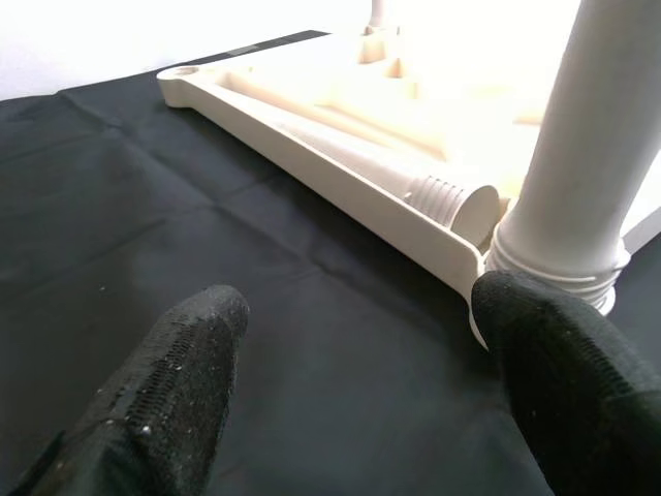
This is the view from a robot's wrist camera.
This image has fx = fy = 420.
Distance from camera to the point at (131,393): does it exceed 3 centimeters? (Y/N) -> Y
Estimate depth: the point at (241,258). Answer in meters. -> I'd say 0.266 meters.
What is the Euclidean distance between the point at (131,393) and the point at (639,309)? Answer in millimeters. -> 236 millimeters or so.
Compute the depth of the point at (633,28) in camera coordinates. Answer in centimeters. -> Depth: 11.5 centimeters.
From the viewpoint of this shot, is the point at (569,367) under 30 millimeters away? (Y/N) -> N
